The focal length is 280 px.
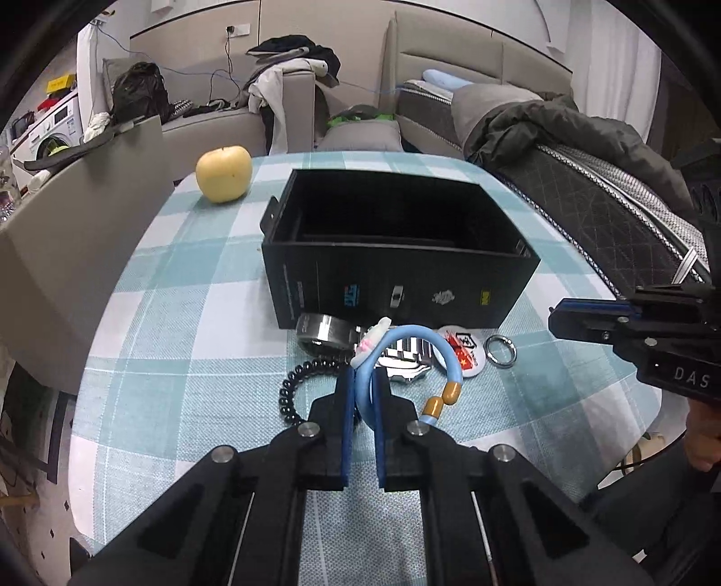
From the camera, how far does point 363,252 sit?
14.3 centimetres

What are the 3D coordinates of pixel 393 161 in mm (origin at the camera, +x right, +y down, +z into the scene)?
(60, -264, 449)

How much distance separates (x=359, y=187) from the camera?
0.228 metres

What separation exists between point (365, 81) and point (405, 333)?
6.572 feet

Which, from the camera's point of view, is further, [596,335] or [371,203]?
[371,203]

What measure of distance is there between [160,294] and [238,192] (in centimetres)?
16.8

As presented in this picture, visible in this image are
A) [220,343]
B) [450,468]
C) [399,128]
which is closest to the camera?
[450,468]

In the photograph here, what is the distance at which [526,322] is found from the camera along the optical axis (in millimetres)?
213

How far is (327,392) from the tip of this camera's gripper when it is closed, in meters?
0.040

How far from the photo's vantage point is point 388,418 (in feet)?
0.276

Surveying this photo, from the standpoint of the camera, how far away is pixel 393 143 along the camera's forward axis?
1276 millimetres

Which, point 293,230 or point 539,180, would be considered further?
point 539,180

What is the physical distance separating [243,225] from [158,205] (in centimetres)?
22.9

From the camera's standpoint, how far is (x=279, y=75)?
2.775ft

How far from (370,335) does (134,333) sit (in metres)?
0.195

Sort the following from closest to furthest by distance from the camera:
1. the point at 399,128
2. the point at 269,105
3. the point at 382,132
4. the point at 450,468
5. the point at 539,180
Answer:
1. the point at 450,468
2. the point at 539,180
3. the point at 269,105
4. the point at 382,132
5. the point at 399,128

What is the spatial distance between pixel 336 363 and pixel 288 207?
0.113m

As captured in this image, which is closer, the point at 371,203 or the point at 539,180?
the point at 371,203

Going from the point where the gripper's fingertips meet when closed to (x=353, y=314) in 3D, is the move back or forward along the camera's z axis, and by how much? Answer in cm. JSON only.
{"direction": "forward", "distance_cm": 4.8}

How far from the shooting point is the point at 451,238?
27.3cm

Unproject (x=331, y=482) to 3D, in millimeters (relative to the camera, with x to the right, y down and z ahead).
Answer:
(-8, 49, 66)

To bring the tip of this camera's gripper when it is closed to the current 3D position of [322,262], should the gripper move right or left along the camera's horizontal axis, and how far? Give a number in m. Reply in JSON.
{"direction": "left", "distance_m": 0.020}

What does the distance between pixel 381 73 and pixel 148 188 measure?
1829 mm

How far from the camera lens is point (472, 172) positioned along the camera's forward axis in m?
0.464

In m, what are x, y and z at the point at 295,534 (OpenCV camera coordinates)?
(-0.014, 0.049, 0.044)

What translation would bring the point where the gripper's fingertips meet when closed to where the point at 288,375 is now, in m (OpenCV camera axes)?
(-0.042, 0.006, 0.028)

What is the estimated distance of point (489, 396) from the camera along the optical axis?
0.543 feet
